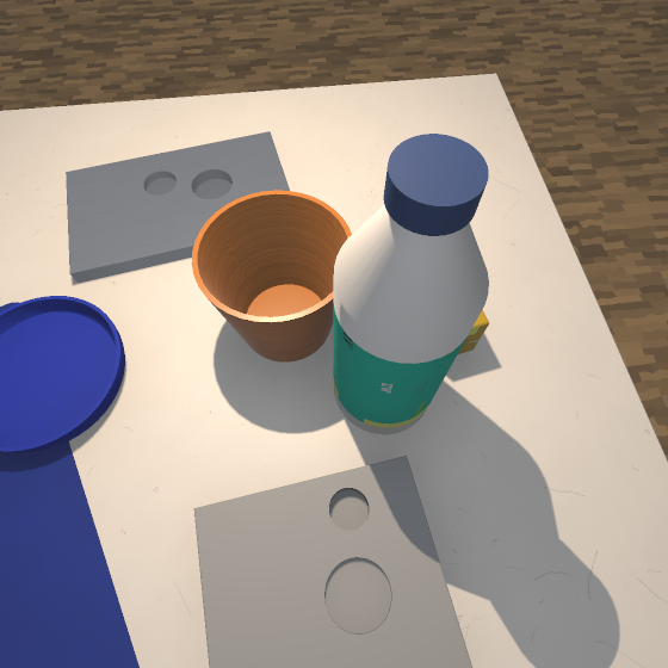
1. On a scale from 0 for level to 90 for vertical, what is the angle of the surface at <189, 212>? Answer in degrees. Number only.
0
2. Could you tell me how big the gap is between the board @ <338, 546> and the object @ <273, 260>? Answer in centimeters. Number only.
8
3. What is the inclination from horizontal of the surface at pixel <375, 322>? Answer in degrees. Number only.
63
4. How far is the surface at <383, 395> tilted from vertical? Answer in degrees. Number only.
0
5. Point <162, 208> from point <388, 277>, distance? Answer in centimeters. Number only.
26
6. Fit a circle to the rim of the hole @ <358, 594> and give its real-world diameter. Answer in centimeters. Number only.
3
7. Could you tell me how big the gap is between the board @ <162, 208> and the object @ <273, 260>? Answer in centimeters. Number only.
4
